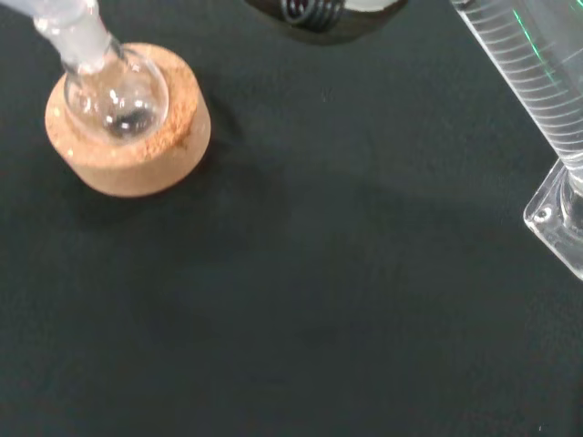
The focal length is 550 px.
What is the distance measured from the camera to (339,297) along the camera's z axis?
262mm

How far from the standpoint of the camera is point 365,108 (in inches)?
12.09

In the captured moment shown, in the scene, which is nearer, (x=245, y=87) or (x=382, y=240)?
(x=382, y=240)

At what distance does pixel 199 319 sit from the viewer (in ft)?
0.860

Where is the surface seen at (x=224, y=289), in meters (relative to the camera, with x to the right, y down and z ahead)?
(-0.033, 0.034, 0.268)

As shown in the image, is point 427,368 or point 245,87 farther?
point 245,87

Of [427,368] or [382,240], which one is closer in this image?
[427,368]

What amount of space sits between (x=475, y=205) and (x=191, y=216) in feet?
0.469

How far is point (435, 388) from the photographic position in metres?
0.242

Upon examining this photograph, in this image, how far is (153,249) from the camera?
27.9cm

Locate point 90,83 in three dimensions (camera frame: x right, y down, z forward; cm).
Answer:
(-9.2, -6.2, 25.5)

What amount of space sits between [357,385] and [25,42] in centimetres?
28.5

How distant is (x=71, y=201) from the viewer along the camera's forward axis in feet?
0.966

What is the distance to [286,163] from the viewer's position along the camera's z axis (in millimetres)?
296

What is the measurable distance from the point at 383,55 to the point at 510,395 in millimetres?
194

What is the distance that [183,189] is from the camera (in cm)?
29.3

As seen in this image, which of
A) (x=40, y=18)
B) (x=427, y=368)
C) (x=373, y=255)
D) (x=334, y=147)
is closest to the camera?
(x=40, y=18)

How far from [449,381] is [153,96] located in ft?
0.628

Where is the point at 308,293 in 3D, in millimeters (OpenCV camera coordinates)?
(7, 35, 264)

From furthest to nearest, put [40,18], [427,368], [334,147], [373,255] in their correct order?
[334,147] > [373,255] > [427,368] > [40,18]

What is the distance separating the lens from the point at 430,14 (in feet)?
1.093

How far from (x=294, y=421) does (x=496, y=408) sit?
0.279 ft

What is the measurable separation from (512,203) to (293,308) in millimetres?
120
